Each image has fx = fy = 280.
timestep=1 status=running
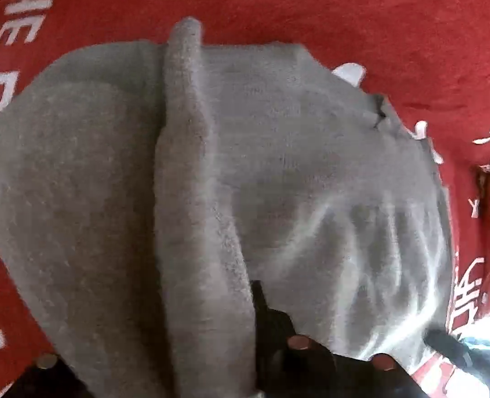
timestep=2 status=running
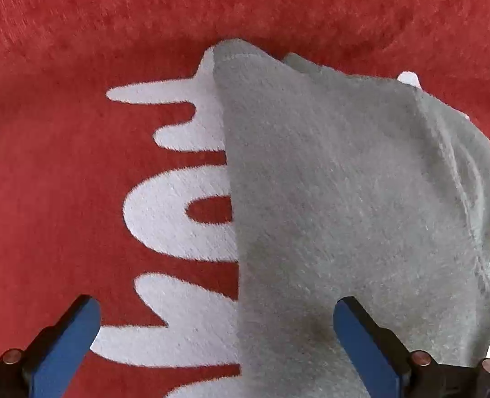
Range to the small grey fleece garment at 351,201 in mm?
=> 145 mm
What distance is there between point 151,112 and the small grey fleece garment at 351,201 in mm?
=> 157 mm
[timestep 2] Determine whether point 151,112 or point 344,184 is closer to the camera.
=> point 344,184
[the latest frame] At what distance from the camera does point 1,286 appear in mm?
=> 149 mm
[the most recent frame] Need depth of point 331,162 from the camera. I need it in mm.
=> 151 mm
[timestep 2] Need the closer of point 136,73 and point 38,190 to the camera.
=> point 38,190
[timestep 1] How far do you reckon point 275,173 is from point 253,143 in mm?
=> 18 mm
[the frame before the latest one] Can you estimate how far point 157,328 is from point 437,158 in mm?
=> 466 mm
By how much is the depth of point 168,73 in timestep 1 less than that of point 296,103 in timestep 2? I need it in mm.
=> 53 mm
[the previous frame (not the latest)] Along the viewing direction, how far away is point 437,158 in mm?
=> 378 mm
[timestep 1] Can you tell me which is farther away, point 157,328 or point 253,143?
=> point 253,143
